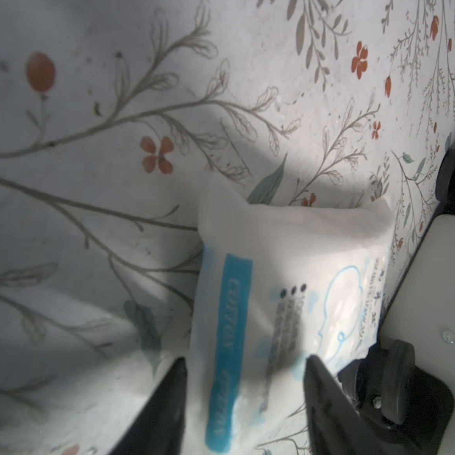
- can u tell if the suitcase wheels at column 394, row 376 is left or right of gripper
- That's right.
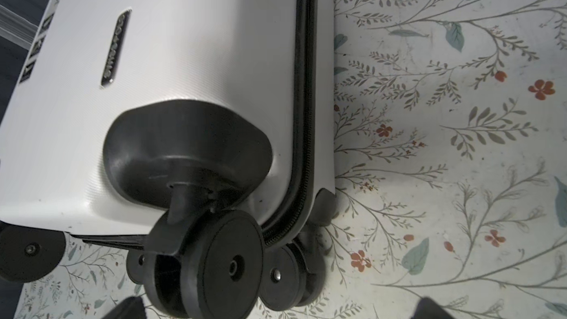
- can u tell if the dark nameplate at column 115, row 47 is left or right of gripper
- That's left.
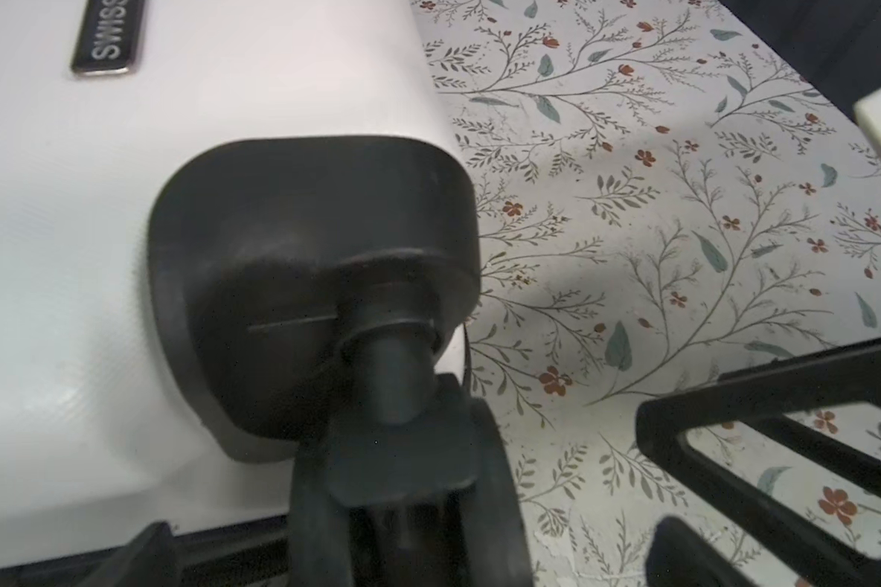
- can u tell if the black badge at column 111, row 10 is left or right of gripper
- That's left.
